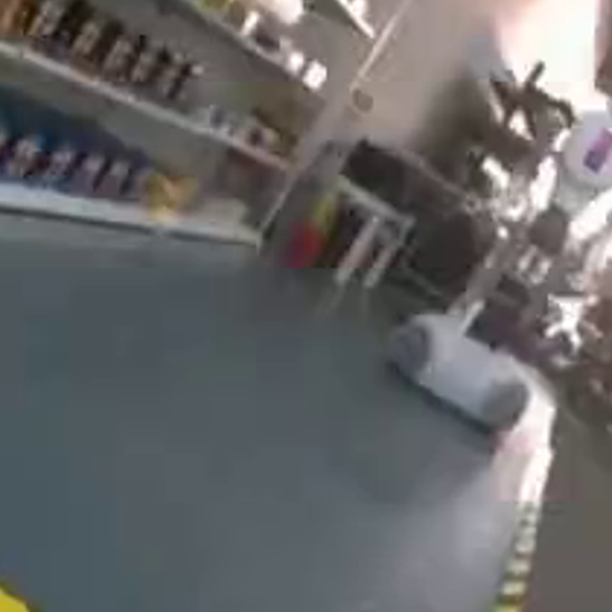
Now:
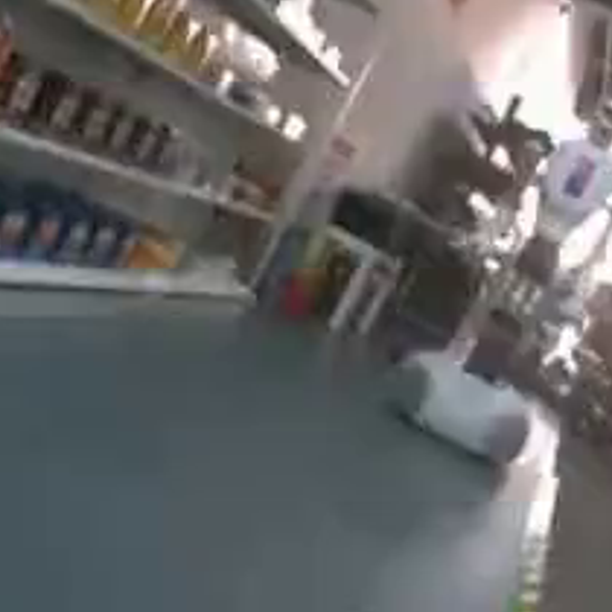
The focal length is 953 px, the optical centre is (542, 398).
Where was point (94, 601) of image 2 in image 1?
[90, 536]
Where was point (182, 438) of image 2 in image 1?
[182, 380]
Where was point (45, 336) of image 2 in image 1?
[51, 266]
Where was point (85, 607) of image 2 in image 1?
[81, 541]
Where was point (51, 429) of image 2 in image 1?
[53, 360]
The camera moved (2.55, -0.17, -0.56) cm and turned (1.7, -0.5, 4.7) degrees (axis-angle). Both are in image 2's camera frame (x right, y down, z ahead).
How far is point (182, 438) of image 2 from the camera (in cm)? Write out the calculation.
Same point in image 1: (182, 380)
Lens distortion: small
With the camera's turn undone = (182, 380) rotated by (-1.7, 0.5, -4.7) degrees = (192, 437)
Parallax in x = 192 - 182 = 10 px
Pixels from centre = 192 - 542 = -350 px
Depth = (focal length × move right - pixels from centre × move ahead) / parallax = (953 × 2.55 - (-350) × (-0.56)) / 10 = (2430.15 - 196) / 10 = 2234.15 / 10 = 223.4 cm
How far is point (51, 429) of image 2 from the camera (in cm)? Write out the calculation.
Same point in image 1: (53, 360)
Lens distortion: small
With the camera's turn undone = (53, 360) rotated by (-1.7, 0.5, -4.7) degrees = (63, 428)
Parallax in x = 63 - 51 = 12 px
Pixels from centre = 63 - 542 = -479 px
Depth = (focal length × move right - pixels from centre × move ahead) / parallax = (953 × 2.55 - (-479) × (-0.56)) / 12 = (2430.15 - 268.24) / 12 = 2161.91 / 12 = 180.2 cm
